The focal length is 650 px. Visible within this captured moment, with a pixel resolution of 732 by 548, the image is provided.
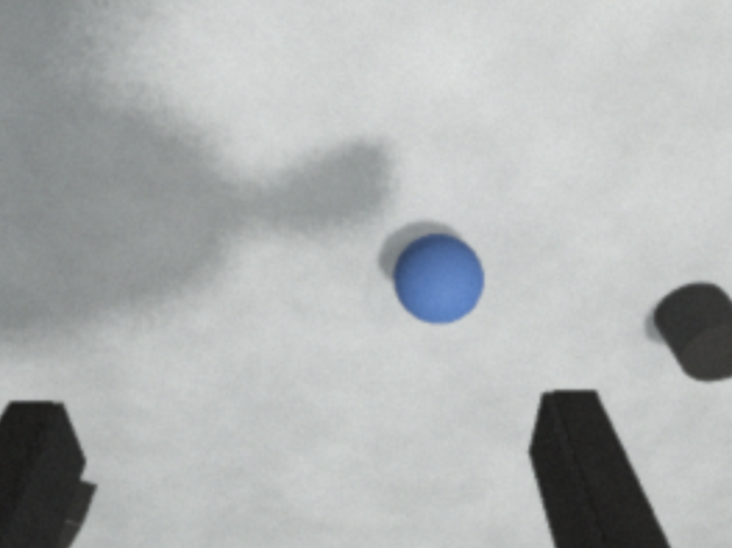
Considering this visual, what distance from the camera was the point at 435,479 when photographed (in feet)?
1.34

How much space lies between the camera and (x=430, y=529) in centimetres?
44.0

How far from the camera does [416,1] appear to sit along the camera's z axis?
233 millimetres

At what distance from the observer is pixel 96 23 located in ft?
0.76

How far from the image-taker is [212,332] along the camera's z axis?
12.92 inches

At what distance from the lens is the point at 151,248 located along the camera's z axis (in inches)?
11.64

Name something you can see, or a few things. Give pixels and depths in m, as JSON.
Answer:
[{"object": "ball", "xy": [438, 279], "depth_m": 0.268}, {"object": "cap", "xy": [708, 332], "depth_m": 0.299}]
